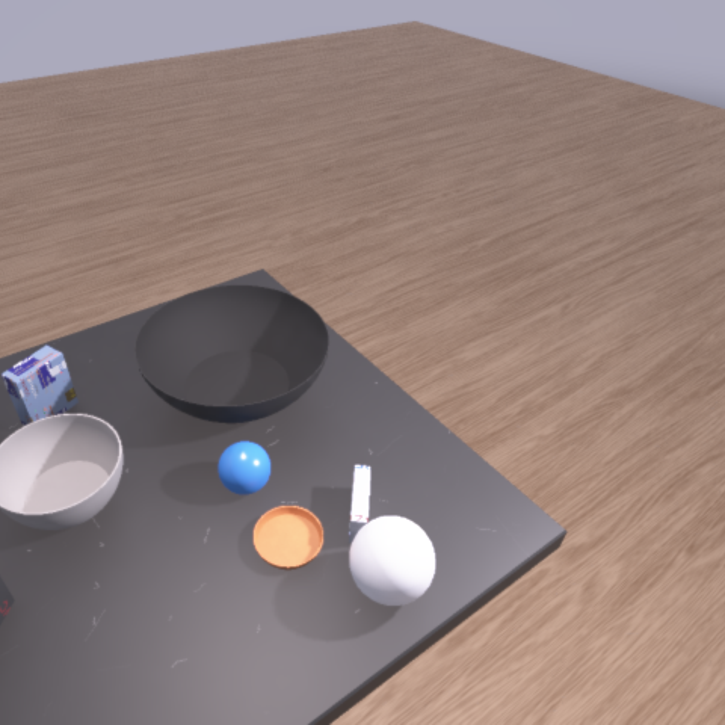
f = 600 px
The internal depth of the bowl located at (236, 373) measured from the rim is 2.5 in.
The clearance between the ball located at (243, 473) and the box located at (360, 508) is 3.0 in.
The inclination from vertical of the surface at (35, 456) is 27°.
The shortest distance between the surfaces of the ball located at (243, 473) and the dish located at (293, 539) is 0.9 in.
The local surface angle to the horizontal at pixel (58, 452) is 59°.
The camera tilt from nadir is 50°.
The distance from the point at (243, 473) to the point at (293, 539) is 2.8 in.
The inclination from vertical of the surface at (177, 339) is 37°.
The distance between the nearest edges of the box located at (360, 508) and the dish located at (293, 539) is 0.9 in.
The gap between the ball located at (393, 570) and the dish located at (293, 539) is 1.2 in.
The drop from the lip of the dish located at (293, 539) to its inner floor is 0.3 in.
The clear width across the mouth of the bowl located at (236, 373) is 7.7 in.
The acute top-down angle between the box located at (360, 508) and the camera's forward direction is 1°.
